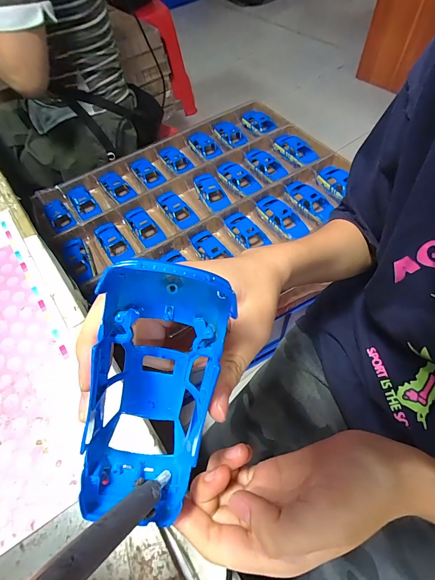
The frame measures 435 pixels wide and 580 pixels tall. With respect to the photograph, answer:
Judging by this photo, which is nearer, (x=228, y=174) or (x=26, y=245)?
(x=26, y=245)

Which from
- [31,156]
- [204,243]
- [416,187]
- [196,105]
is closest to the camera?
[416,187]

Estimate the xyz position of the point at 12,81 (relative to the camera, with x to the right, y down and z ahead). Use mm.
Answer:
(-372, -378, 536)

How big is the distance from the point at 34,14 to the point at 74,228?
1.152 feet

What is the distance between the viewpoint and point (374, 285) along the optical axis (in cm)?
30.6

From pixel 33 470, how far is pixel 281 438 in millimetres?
281

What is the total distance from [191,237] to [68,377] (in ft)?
1.262

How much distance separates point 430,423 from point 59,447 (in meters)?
0.347

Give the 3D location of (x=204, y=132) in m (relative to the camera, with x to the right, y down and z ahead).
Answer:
(-0.034, -0.407, 0.760)

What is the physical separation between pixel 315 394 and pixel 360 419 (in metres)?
0.058

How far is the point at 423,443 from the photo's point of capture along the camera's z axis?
309 mm

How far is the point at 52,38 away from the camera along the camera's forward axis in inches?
22.04

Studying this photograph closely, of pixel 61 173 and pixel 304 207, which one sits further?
pixel 61 173

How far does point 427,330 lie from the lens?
0.988 feet

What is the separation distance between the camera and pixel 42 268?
310mm

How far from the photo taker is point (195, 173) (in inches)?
26.45

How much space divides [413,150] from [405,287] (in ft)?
0.441

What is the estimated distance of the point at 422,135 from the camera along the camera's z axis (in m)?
0.206

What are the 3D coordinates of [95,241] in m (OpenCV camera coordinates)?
(-0.260, -0.103, 0.627)

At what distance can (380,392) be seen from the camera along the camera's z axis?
1.141 feet

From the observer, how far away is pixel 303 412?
0.387 m

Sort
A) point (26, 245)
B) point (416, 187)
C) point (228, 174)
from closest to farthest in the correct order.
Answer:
point (416, 187)
point (26, 245)
point (228, 174)

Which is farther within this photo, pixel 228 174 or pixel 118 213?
pixel 228 174
